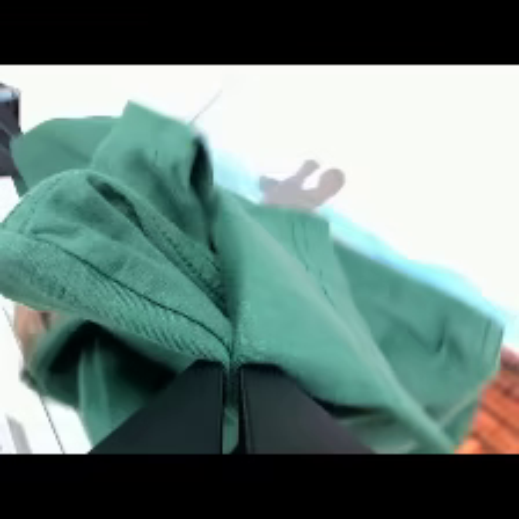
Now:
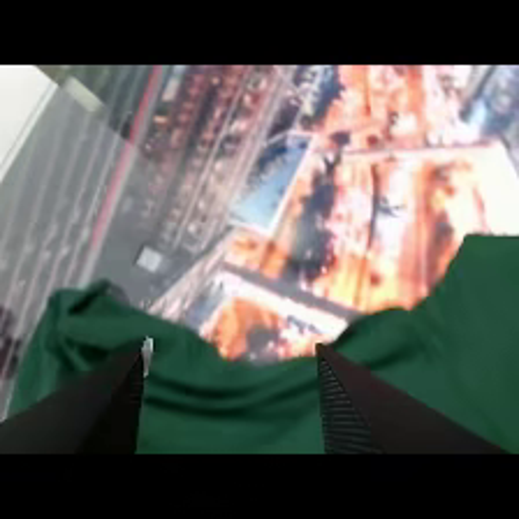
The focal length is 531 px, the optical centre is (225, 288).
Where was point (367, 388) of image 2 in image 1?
on the gripper
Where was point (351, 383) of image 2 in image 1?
on the gripper
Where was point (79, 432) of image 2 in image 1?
on the gripper
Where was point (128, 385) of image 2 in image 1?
on the gripper
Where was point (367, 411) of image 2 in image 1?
on the gripper
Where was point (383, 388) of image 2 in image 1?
on the gripper
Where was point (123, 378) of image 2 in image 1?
on the gripper
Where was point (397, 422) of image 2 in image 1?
on the gripper
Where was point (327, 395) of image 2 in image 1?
on the gripper
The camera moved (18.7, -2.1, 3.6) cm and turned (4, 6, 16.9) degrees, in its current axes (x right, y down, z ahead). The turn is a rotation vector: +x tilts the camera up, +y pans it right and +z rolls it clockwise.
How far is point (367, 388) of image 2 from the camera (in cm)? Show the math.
Match in image 1: it moves with the camera, so can't triangulate
Depth by eye ≈ 15.8 cm
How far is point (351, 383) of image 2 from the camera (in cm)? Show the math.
Match in image 1: it moves with the camera, so can't triangulate
Depth by eye ≈ 16.1 cm
